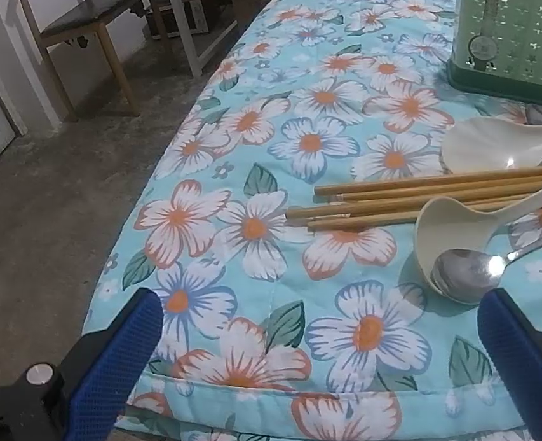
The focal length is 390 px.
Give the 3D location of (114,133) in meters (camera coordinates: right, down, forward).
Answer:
(-0.572, -0.302, 1.313)

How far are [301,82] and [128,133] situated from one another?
1.09 metres

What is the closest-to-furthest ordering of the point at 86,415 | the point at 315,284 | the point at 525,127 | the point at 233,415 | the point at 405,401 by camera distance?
the point at 86,415 < the point at 405,401 < the point at 233,415 < the point at 315,284 < the point at 525,127

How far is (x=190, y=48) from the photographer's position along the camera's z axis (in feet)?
4.56

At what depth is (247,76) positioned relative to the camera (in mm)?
397

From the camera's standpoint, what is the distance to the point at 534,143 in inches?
9.64

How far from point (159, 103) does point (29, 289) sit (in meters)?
0.82

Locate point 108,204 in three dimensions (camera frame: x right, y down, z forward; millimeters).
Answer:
(-472, -38, 1069)

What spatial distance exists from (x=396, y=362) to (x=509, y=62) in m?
0.28

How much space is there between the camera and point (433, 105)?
298 millimetres

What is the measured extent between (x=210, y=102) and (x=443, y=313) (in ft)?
0.97

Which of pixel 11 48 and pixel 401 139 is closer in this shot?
pixel 401 139

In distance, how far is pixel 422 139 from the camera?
27.6 cm

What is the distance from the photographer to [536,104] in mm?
290

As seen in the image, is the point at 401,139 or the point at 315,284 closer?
the point at 315,284

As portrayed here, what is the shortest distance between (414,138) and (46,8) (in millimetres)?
1574

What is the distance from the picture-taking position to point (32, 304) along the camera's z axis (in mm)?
878

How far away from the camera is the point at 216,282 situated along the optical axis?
0.786 feet

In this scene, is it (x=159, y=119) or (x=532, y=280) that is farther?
(x=159, y=119)

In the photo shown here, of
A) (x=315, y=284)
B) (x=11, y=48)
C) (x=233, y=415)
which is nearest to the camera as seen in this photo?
(x=233, y=415)

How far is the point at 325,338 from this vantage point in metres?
0.20

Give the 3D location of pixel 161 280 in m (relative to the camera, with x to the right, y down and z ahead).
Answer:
(-0.073, 0.040, 0.250)

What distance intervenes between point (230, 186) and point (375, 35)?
255 mm
